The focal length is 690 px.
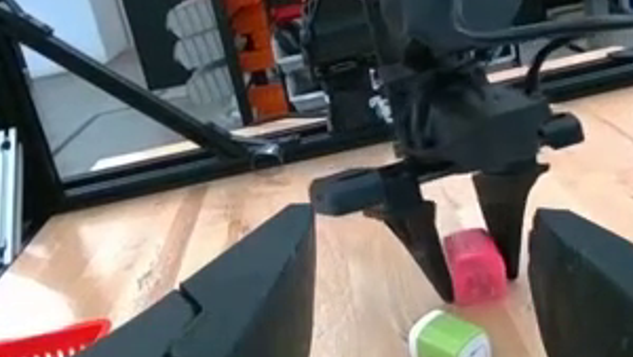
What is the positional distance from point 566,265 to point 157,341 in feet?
0.174

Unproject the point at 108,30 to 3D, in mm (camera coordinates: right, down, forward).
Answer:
(-1377, -988, 4589)

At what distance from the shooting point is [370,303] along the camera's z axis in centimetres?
45.8

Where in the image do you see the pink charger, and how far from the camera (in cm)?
(473,265), 42.9 cm

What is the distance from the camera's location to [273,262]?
8.4 cm

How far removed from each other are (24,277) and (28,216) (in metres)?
0.136

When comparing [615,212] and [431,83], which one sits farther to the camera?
[615,212]

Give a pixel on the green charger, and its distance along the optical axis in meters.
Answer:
(446, 349), 0.362 meters

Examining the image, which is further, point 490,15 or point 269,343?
point 490,15

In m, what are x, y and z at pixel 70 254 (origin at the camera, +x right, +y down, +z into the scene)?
(-0.223, 0.068, 0.650)

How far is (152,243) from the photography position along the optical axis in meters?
0.628

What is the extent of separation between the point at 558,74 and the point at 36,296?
57.6 cm

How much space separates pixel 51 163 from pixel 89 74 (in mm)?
107

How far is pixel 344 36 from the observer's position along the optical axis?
72.0 cm

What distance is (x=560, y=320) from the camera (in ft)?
0.305

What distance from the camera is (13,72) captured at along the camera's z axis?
0.700m

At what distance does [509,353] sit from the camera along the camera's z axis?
1.246 feet

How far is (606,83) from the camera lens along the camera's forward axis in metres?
0.731
